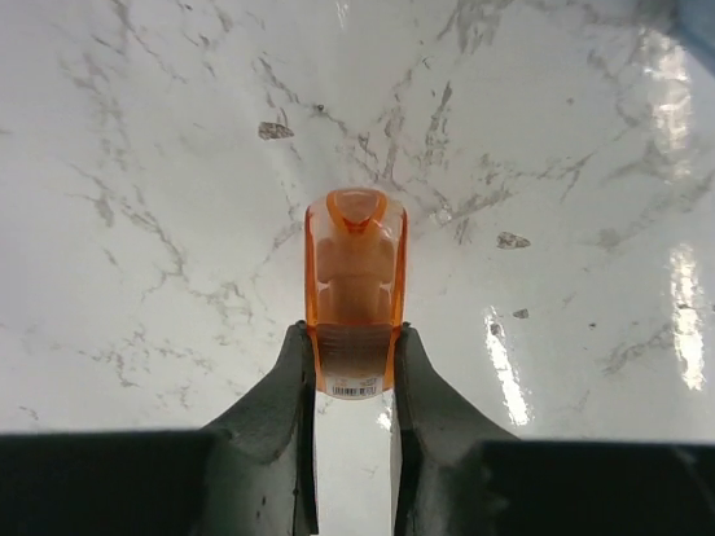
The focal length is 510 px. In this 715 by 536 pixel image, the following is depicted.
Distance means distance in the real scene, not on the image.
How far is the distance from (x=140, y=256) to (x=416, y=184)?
4.26 inches

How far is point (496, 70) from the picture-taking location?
13.9cm

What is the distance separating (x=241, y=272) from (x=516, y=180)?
0.340 ft

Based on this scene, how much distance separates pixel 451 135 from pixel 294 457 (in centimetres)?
10.4

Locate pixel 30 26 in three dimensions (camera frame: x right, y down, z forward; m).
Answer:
(-0.093, -0.069, 0.146)

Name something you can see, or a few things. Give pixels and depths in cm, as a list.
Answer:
- marble table (126,157): 16.8 cm

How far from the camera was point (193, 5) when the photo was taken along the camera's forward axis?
13.8 cm

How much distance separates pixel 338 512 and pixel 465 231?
20.7 cm

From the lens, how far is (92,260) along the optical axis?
197 millimetres

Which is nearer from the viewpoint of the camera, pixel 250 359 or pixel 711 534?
pixel 711 534

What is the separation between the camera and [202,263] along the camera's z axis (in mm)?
192

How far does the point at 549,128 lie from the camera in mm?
147

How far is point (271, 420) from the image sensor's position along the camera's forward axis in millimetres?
83

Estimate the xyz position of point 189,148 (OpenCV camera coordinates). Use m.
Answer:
(-0.054, -0.038, 0.164)

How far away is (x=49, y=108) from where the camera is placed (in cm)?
16.1

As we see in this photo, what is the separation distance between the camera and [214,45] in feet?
0.471

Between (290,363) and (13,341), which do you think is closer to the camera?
(290,363)

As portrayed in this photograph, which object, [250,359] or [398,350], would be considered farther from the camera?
[250,359]
